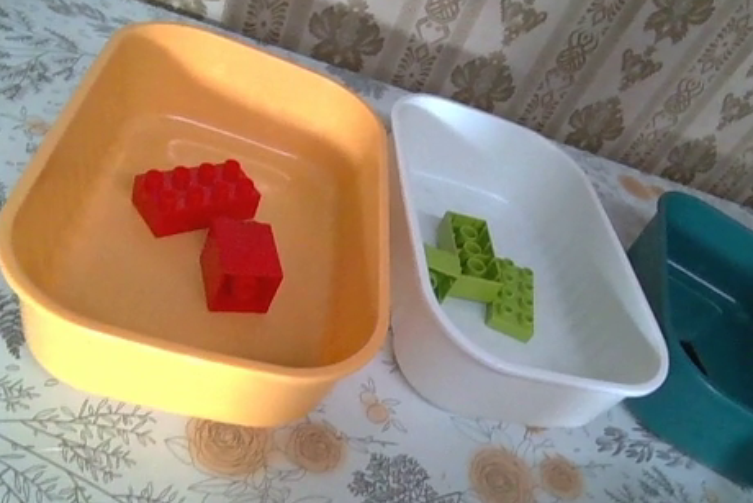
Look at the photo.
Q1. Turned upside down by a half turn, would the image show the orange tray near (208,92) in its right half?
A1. yes

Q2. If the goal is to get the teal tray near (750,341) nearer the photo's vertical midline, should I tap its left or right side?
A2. right

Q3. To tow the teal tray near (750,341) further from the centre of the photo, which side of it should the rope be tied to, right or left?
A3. right

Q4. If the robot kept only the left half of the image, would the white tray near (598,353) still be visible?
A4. no

